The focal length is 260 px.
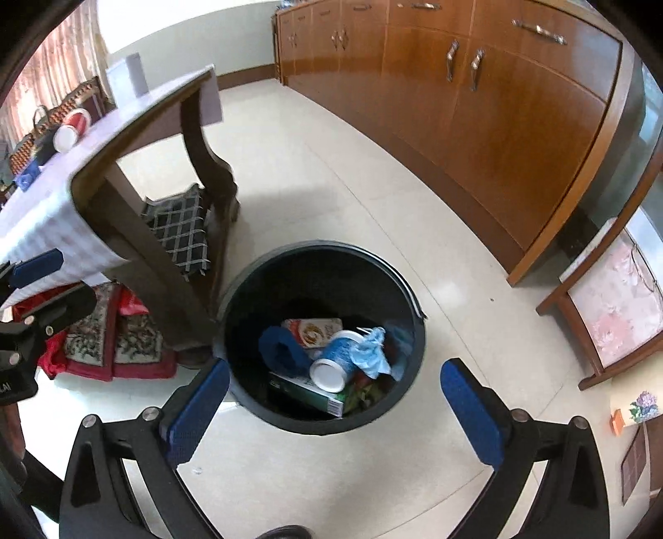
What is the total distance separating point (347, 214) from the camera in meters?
0.725

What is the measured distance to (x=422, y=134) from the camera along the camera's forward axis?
70.2cm

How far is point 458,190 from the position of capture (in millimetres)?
676

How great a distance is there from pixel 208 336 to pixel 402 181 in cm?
77.9

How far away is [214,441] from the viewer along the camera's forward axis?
394 millimetres

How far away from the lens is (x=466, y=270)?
619mm

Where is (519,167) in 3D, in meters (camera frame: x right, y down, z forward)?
(0.441, -0.283, 0.439)

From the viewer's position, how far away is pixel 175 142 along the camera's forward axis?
3.617 feet

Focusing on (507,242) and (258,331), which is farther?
(507,242)

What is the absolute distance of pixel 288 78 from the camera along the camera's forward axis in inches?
62.36

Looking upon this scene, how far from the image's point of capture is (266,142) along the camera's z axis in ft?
3.310

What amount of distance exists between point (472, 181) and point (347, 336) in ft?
1.890

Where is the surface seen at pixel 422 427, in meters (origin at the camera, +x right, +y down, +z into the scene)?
(0.170, 0.273, 0.416)

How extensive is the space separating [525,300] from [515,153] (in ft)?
1.303

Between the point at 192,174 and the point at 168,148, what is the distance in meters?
0.513

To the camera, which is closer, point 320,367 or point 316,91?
point 320,367

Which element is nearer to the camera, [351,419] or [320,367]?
[351,419]
